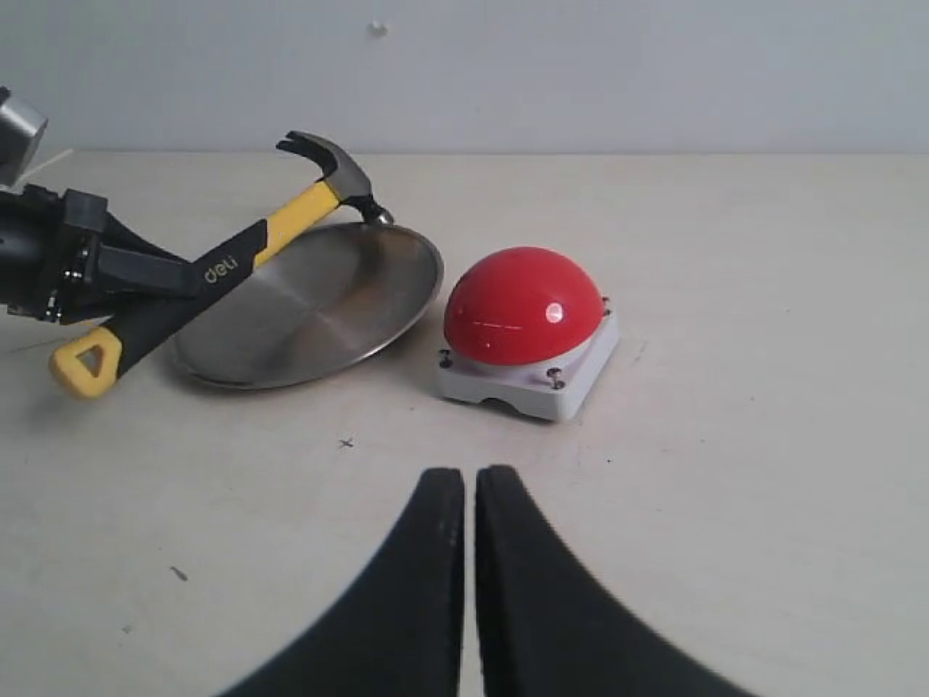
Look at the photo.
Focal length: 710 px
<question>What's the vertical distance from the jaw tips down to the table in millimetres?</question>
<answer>The tips are 183 mm up.</answer>
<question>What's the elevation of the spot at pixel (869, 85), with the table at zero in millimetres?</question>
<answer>Its height is 56 mm.</answer>
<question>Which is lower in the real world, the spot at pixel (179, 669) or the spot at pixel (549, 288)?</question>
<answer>It's the spot at pixel (179, 669).</answer>
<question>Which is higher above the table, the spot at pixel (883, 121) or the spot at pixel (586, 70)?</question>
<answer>It's the spot at pixel (586, 70).</answer>
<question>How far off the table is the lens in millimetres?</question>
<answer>It's 279 mm up.</answer>
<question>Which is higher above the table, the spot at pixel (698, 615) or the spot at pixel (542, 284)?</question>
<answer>The spot at pixel (542, 284) is higher.</answer>
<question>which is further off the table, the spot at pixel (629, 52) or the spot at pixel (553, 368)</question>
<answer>The spot at pixel (629, 52) is higher.</answer>
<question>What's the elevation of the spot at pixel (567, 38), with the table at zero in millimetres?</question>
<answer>Its height is 105 mm.</answer>
